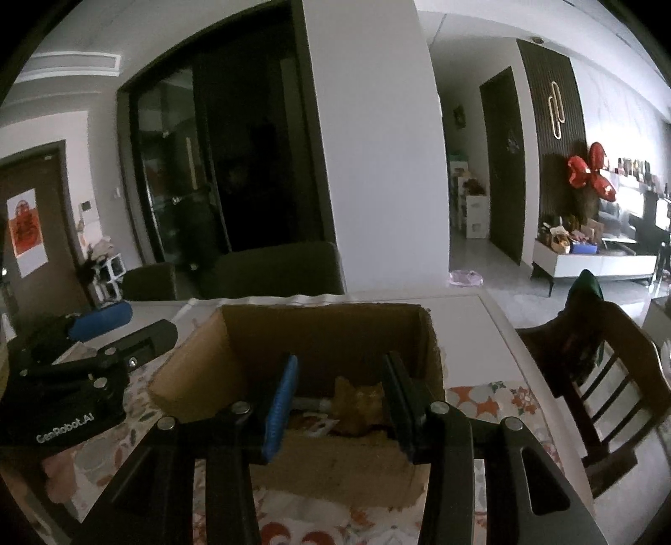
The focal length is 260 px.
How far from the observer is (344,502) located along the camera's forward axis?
7.32 inches

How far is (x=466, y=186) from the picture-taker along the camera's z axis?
3021mm

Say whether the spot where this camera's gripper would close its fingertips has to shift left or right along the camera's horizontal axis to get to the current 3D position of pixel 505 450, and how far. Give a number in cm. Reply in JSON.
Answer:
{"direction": "right", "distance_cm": 4.6}

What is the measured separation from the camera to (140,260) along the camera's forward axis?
158.8 centimetres

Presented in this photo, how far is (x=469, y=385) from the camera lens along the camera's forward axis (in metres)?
0.308

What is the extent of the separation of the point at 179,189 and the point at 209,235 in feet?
1.353

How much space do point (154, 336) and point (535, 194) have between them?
8.549 feet

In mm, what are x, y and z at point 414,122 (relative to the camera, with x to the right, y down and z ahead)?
(360, -795, 1016)

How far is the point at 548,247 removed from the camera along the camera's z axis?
1589 mm

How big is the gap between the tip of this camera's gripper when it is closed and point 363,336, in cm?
13.3

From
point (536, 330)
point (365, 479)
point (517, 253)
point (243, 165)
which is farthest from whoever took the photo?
point (517, 253)

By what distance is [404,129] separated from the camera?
3.412ft

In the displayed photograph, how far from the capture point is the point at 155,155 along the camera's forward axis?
131.5cm

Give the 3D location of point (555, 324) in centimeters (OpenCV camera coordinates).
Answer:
(45.5, 7.6, 40.2)

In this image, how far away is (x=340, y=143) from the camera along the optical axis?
1.107 meters

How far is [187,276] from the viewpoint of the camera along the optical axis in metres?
1.733

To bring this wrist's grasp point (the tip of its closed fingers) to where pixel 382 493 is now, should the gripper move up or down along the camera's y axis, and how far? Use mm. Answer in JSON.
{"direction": "down", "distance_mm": 125}

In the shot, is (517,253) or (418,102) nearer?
(418,102)

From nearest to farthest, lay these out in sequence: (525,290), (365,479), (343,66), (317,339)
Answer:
(365,479), (317,339), (343,66), (525,290)

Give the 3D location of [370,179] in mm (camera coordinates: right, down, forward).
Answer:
(152, -532, 1174)

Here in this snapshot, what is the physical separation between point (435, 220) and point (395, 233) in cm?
22.0

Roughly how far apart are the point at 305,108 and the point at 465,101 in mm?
3064

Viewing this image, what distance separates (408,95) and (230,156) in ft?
3.515

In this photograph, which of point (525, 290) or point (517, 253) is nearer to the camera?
point (525, 290)

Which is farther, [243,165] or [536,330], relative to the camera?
[243,165]

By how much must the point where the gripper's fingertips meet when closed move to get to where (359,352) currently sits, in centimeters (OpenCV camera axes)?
(2.0, 3.1, 14.0)

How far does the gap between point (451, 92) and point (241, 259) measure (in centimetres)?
405.3
